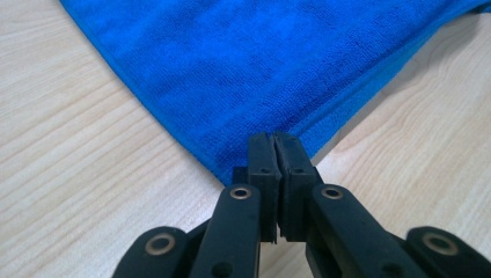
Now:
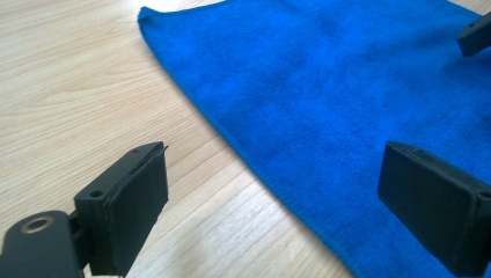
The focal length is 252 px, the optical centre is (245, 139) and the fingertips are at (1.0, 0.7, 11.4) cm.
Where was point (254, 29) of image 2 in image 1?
out of view
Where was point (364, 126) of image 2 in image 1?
[263, 58]
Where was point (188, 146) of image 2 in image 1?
[87, 87]
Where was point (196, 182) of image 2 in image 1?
[91, 119]
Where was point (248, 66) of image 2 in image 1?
[157, 8]
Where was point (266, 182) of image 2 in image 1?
[156, 115]
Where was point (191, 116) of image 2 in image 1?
[93, 60]
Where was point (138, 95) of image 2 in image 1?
[44, 42]
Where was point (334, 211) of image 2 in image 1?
[212, 133]
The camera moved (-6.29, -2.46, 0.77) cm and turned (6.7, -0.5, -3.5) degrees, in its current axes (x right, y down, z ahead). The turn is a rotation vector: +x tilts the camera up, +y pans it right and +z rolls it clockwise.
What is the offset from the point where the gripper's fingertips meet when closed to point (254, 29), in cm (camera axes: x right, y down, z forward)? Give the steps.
Same point in image 1: out of view, so can't triangulate
Estimated depth: about 22.7 cm
Right of the camera = (x - centre x) * depth / focal length = (254 - 245) * 22.7 / 252 = 0.8 cm
Down from the camera = (y - centre y) * depth / focal length = (29 - 139) * 22.7 / 252 = -9.9 cm
From the fingertips = (right, down, depth) - fingertips = (0.8, -9.9, 22.7) - (1.0, 0.7, 11.4) = (-0.2, -10.6, 11.3) cm
Between the fingers? no
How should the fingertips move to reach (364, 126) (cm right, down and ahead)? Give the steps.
Same point in image 1: (263, 58)
Lens distortion: small
With the camera's turn undone = (263, 58) rotated by (-6.7, 0.5, 3.5) degrees = (269, 91)
Disparity in x = 269 - 364 = -95 px
Pixels from centre = 269 - 245 = 24 px
Depth = (focal length * move right - pixels from centre * move ahead) / disparity = (252 * (-6.29) - 24 * 0.77) / (-95) = (-1585.08 - 18.48) / (-95) = -1603.56 / (-95) = 16.9 cm
Right of the camera = (x - centre x) * depth / focal length = (364 - 245) * 16.9 / 252 = 8.0 cm
Down from the camera = (y - centre y) * depth / focal length = (126 - 139) * 16.9 / 252 = -0.9 cm
From the fingertips = (right, down, depth) - fingertips = (8.0, -0.9, 16.9) - (1.0, 0.7, 11.4) = (7.0, -1.6, 5.5) cm
Between the fingers? no
